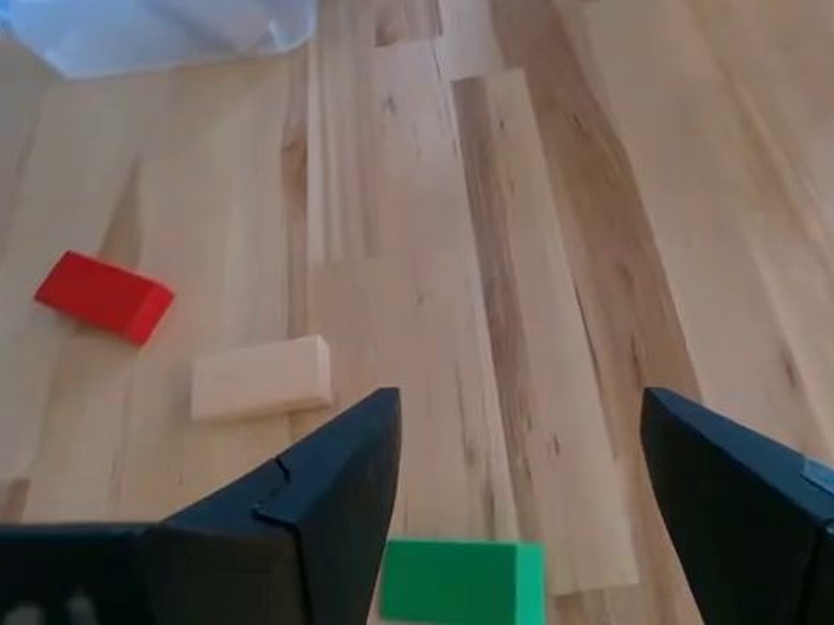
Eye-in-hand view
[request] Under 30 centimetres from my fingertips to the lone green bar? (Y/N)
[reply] Y
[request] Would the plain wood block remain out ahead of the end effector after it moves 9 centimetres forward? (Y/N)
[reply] Y
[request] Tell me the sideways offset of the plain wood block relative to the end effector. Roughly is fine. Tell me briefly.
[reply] Something like 11 centimetres left.
